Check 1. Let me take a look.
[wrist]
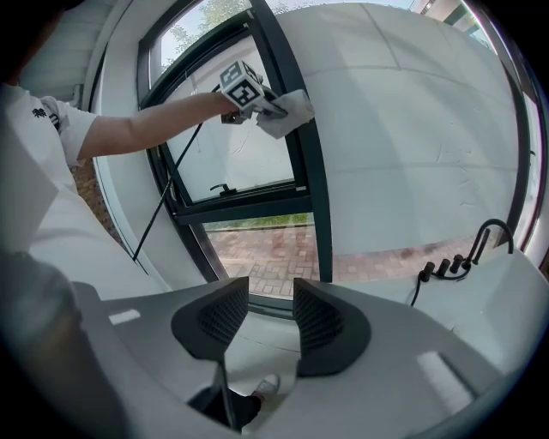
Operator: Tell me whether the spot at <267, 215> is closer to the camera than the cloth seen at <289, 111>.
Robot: nope
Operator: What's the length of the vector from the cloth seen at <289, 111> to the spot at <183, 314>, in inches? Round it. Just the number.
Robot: 17
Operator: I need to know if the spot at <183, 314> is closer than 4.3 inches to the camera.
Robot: yep
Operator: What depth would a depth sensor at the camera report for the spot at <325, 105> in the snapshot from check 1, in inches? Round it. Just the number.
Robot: 12
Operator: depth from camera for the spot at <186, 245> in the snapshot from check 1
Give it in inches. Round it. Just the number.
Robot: 30
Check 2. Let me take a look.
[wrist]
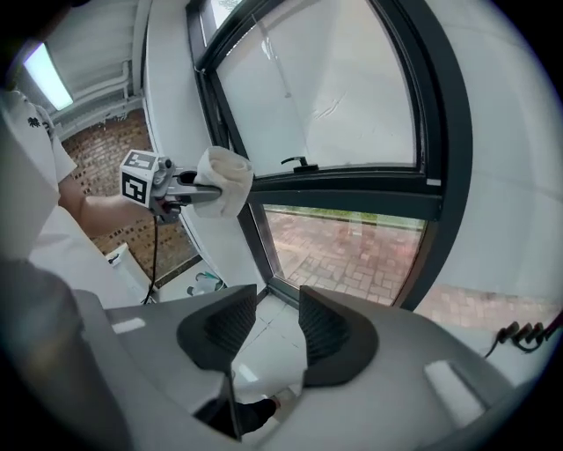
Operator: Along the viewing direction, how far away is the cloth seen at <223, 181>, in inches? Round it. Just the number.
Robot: 8
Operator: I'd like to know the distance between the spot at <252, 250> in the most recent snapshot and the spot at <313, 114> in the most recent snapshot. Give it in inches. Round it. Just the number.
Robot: 31
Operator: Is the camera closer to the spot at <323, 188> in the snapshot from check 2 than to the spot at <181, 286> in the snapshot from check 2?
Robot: yep
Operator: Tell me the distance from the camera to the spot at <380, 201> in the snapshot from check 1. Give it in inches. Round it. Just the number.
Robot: 15
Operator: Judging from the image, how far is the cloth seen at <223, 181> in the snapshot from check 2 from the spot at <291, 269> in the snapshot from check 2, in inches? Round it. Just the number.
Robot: 38
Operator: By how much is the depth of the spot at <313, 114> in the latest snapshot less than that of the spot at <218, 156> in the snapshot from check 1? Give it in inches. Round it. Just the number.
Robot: 8
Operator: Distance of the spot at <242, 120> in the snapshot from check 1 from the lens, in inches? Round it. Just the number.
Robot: 12
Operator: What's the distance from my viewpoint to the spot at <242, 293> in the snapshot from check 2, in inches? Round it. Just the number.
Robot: 3
